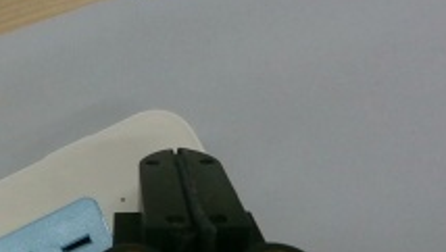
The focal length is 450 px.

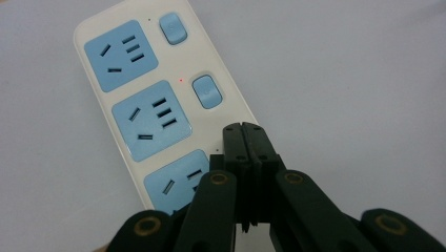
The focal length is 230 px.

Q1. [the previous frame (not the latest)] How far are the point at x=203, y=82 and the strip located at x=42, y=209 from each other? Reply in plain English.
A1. The distance of the point at x=203, y=82 from the strip located at x=42, y=209 is about 7.2 cm.

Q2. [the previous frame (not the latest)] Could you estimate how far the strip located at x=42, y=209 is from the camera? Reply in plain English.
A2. The depth of the strip located at x=42, y=209 is 11.2 cm.

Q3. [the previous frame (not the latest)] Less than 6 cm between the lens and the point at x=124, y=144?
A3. No

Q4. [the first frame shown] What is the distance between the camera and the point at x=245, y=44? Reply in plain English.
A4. The photo places the point at x=245, y=44 at a depth of 16.5 cm.

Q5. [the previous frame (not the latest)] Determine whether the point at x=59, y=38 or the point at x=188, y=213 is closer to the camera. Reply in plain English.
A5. From the camera's viewpoint, the closer of the point at x=59, y=38 and the point at x=188, y=213 is the point at x=188, y=213.

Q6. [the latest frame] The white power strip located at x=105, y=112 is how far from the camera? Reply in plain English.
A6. The distance from the camera to the white power strip located at x=105, y=112 is 12.3 cm.

